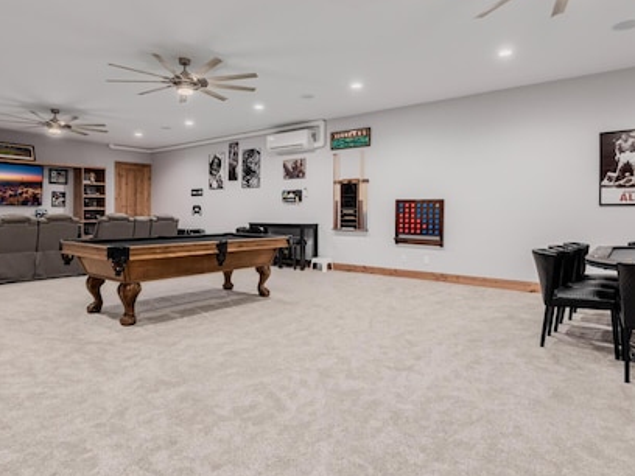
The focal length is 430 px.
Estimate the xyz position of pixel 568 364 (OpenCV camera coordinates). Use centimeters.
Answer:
(188, 94, 328)

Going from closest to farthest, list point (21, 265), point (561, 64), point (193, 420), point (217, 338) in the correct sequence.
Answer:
point (193, 420) → point (217, 338) → point (561, 64) → point (21, 265)

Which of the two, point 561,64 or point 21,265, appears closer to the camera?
point 561,64

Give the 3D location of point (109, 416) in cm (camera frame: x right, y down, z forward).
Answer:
(-115, 98, 238)

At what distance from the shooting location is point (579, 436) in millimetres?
2261

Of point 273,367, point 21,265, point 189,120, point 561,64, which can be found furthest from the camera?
point 189,120

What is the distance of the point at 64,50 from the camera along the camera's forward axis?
4.85 metres

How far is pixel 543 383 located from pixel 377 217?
5.22 m

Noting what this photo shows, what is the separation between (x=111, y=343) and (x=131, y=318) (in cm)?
51

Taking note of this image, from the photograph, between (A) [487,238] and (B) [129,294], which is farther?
(A) [487,238]

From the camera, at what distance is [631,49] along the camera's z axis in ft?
16.0

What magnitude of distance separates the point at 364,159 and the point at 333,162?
2.36ft

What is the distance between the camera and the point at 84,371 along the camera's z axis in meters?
3.00

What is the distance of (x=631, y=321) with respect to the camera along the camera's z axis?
2903mm

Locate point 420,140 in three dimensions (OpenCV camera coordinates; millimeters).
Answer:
(1792, -1700, 7357)

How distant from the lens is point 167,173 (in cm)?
1214

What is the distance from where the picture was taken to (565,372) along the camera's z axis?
3125 millimetres

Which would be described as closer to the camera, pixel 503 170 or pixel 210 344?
pixel 210 344

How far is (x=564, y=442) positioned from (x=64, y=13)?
5.12m

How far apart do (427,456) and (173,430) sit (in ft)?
4.19

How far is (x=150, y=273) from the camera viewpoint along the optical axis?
13.9ft

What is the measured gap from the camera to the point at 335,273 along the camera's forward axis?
8128 mm

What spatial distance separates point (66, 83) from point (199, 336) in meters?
4.77
